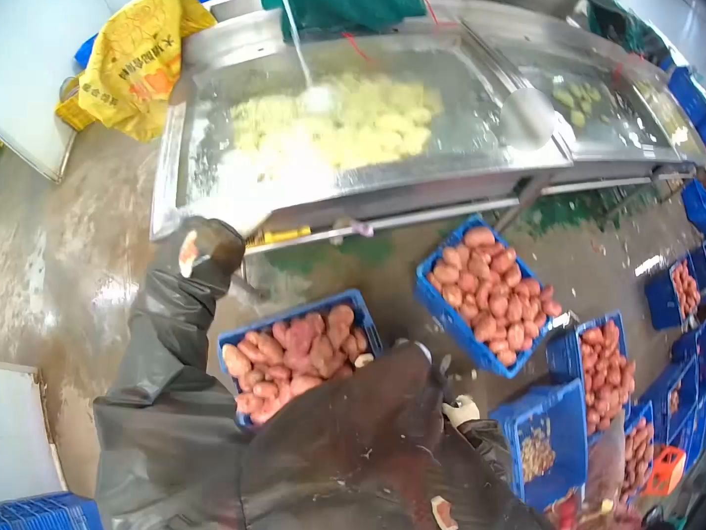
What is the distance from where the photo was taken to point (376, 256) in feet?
4.55

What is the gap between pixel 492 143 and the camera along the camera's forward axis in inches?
30.25

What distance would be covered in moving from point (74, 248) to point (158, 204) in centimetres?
169.6

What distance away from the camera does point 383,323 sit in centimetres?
137.2

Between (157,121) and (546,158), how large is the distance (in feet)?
4.39

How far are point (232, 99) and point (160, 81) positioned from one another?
0.950 ft

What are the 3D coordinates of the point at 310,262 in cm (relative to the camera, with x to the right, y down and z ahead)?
(-20.4, -1.1, 144.9)

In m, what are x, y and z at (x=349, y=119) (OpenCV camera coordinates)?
(0.000, -0.454, 0.873)

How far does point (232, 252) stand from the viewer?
1.199ft

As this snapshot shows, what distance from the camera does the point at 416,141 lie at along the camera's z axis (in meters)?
0.93

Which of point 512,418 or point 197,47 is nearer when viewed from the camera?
point 197,47

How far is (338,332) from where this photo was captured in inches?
40.88

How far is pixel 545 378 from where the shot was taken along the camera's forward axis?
3.930 ft

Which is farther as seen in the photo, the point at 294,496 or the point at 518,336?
the point at 518,336

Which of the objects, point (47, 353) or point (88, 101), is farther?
point (47, 353)

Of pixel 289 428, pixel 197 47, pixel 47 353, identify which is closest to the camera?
pixel 289 428

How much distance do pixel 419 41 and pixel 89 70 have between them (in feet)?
3.94

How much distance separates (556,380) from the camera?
3.600ft

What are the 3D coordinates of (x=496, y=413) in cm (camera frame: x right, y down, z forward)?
(67.4, 66.5, 115.4)

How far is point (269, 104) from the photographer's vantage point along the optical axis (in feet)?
2.77

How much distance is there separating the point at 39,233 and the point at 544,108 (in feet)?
11.59

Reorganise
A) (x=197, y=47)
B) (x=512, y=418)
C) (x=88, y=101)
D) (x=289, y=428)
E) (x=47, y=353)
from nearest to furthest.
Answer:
(x=289, y=428) → (x=88, y=101) → (x=197, y=47) → (x=512, y=418) → (x=47, y=353)

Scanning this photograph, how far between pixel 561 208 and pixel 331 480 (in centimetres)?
197.7
